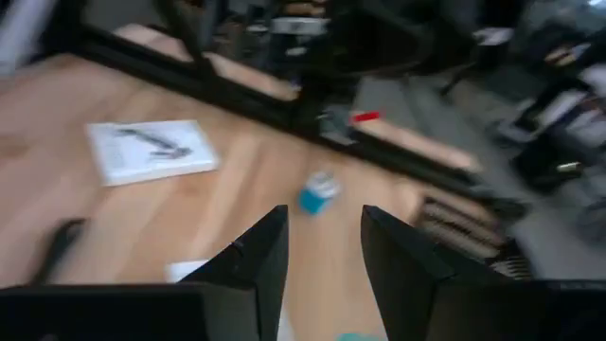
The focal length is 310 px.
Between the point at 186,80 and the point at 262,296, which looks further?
the point at 186,80

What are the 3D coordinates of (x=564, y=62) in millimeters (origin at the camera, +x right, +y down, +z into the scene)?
(2792, -1142, 3251)

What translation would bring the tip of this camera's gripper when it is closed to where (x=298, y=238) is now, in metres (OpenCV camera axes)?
(-0.014, 0.056, 0.231)

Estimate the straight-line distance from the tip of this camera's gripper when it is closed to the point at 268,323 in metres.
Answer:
0.045

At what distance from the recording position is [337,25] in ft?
0.651

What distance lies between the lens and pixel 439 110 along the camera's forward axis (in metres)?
3.567

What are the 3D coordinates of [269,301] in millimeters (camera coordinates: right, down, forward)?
(-8, 31, 73)

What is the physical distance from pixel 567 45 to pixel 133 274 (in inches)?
175.72

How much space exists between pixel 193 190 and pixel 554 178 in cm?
342.8

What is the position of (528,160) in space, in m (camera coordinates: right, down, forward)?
(2.149, -0.088, 2.901)

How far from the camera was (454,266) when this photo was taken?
63 mm

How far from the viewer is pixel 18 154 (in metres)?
0.291

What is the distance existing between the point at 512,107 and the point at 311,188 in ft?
14.453

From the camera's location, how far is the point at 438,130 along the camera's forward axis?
3.097 meters

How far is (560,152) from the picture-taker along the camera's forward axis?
8.746ft

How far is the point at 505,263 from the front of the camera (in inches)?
15.82

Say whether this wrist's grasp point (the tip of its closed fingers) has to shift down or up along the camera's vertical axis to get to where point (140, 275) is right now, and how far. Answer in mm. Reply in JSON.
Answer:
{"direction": "down", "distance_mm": 67}

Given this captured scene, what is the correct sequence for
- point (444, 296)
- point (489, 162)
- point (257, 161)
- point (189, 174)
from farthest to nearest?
point (489, 162)
point (257, 161)
point (189, 174)
point (444, 296)

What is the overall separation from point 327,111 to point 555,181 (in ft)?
10.627

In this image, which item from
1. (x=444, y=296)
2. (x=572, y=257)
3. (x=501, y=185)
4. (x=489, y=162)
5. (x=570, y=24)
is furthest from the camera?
(x=570, y=24)

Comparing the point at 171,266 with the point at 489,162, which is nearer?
the point at 171,266

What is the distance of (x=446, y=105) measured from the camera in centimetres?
378.3

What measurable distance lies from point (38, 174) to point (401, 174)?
475 millimetres

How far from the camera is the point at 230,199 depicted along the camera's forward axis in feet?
1.137

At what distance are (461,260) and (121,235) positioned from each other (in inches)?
11.11

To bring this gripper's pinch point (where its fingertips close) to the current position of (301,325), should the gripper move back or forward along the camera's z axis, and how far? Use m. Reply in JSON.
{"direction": "forward", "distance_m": 0.158}

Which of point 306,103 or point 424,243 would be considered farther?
point 306,103
